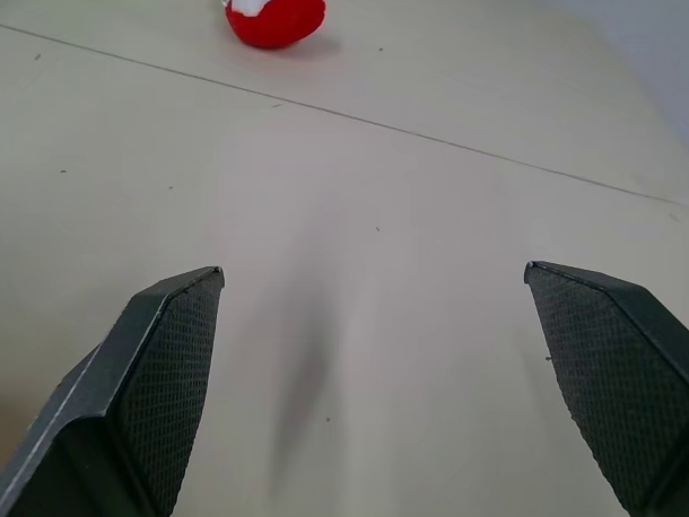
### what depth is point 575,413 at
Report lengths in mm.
83 mm

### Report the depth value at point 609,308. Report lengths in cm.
7 cm

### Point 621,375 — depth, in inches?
3 in

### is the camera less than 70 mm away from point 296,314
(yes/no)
no

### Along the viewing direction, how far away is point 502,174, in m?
0.28 m

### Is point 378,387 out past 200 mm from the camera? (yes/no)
no

